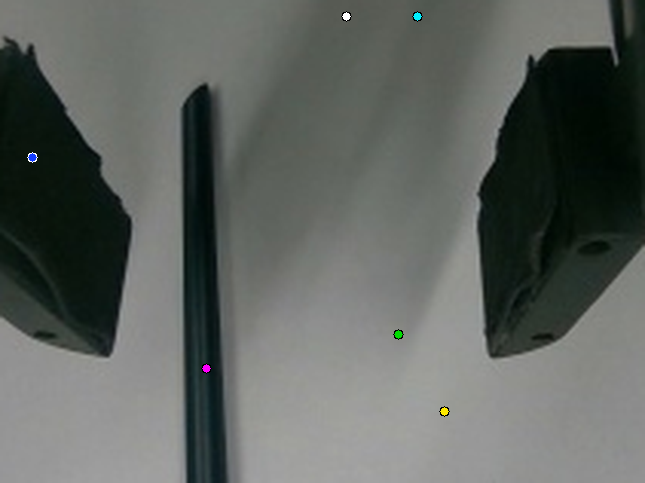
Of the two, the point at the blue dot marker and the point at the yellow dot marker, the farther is the point at the yellow dot marker.
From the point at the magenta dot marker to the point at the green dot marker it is 4 centimeters.
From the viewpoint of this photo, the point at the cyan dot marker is 13 centimeters away.
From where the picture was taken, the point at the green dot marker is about 12 centimeters away.
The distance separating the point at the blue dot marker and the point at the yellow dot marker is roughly 8 centimeters.
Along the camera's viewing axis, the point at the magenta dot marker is 13 centimeters out.
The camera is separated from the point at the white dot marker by 13 centimeters.
